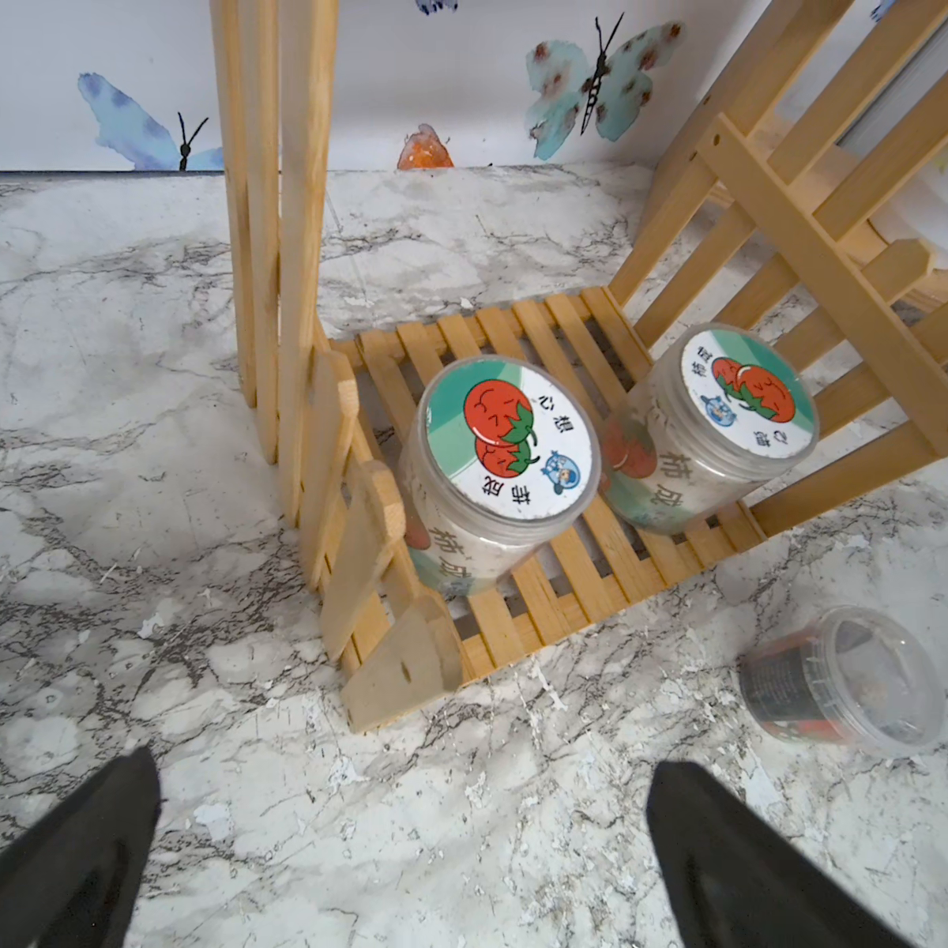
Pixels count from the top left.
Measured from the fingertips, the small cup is 28 centimetres away.
